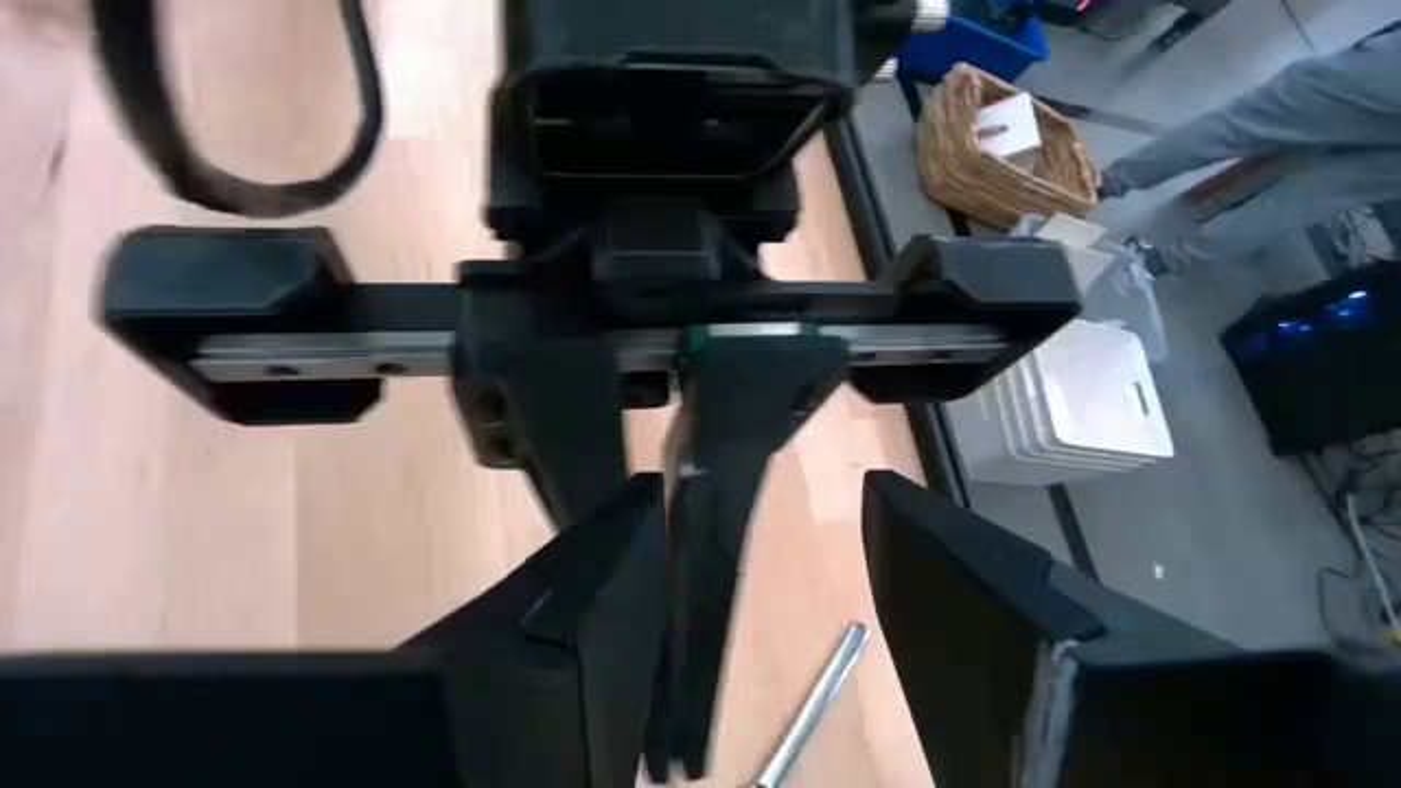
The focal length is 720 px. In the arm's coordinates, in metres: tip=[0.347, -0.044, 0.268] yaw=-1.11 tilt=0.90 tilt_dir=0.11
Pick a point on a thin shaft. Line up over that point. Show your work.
Thin shaft: pixel (843, 659)
Going straight down, the gripper lands at: (701, 548)
Gap right in the image ≈ 0.197 m
Gap up in the image ≈ 0.013 m (as if seen from straight overhead; perspective puts the point's pixel below the landing spot)
Image right, in the arm's axes = (cos(yaw), sin(yaw)) = (cos(-1.11), sin(-1.11)) = (0.445, -0.896)
Image up, in the arm's axes = (-sin(yaw), cos(yaw)) = (0.896, 0.445)
Move = gap right × image right + gap up × image up = 0.197 × (0.445, -0.896) + 0.013 × (0.896, 0.445) = (0.099, -0.171) m
Target = tip + move = (0.347, -0.044) + (0.099, -0.171) = (0.446, -0.215) m
Length of the move = √(0.099² + (-0.171)²) = 0.198 m
Lined up to begin with (within 0.02 m)? 0.198 ≥ 0.02, so no
